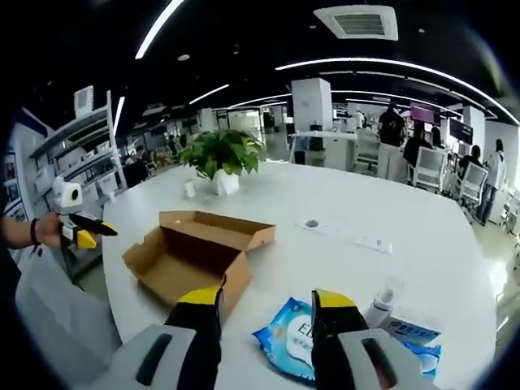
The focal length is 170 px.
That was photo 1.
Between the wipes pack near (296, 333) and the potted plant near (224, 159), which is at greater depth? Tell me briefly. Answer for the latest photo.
It's the potted plant.
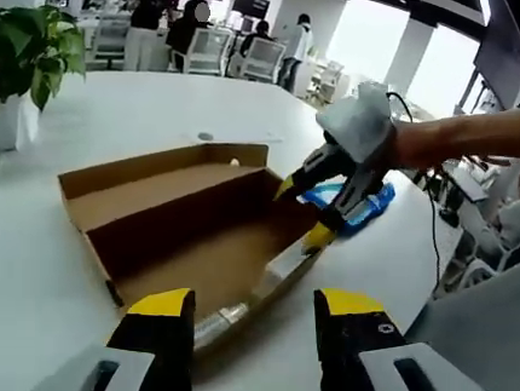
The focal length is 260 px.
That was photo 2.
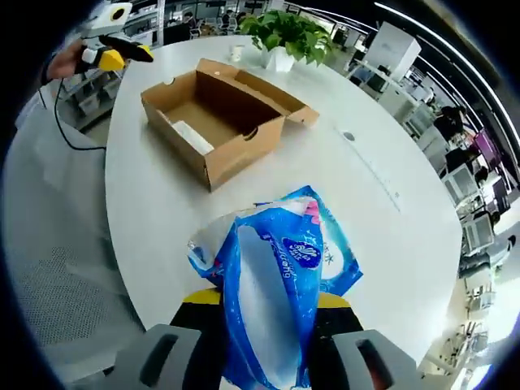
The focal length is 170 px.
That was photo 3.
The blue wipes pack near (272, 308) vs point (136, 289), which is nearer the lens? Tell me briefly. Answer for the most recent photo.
The blue wipes pack near (272, 308), by the look of it.
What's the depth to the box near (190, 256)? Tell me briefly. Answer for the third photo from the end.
Estimated at 16.5 inches.
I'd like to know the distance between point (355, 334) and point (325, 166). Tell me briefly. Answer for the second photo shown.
Looks like 10.5 inches.
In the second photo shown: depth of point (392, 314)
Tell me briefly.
That's 13.9 inches.
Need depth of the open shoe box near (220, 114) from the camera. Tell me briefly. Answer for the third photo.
Somewhere near 13.8 inches.
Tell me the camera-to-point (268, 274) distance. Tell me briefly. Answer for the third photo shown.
Close to 3.1 inches.
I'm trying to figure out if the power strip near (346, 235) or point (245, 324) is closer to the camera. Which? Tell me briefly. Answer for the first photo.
Point (245, 324) is nearer.
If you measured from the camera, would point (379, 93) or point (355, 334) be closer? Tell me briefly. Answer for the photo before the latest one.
Point (355, 334) is nearer.
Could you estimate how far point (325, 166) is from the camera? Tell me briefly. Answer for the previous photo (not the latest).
About 12.7 inches from the camera.
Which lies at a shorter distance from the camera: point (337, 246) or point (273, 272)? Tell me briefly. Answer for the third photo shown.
I'd say point (273, 272).
